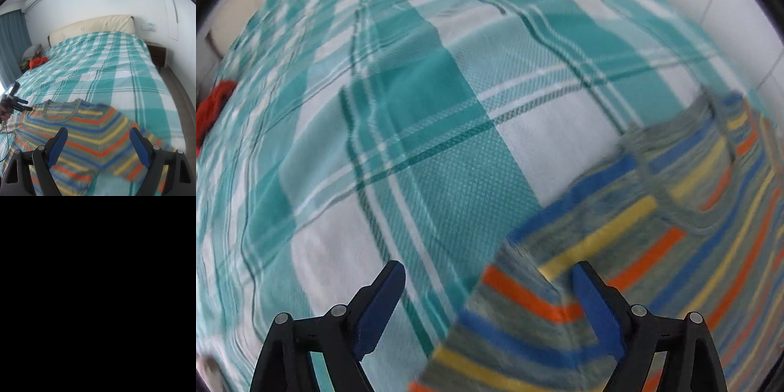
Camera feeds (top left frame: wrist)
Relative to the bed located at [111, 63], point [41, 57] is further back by 66.5 centimetres.
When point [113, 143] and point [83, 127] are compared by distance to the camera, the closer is point [113, 143].
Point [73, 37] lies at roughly 132.0 centimetres from the camera.
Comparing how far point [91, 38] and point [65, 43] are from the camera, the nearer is point [91, 38].
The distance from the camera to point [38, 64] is 114.6 centimetres.
